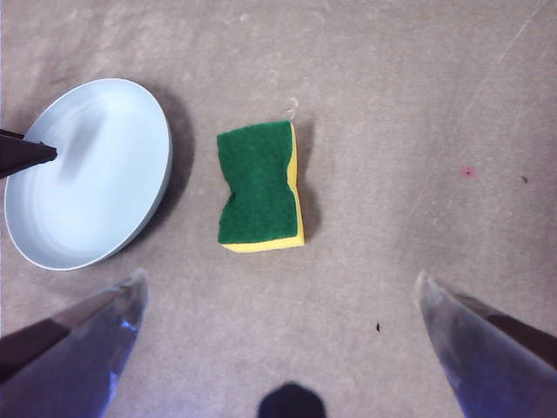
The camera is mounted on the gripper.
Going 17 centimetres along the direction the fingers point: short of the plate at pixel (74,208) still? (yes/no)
yes

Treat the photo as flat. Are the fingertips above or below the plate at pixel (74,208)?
below

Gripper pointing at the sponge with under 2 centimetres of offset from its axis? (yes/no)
no

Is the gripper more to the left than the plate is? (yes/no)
no

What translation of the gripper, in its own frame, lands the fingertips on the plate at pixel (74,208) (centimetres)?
left 21.7 centimetres, down 7.6 centimetres, forward 26.5 centimetres

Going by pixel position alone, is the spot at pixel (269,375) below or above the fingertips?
below

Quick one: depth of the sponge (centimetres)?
30.3 centimetres

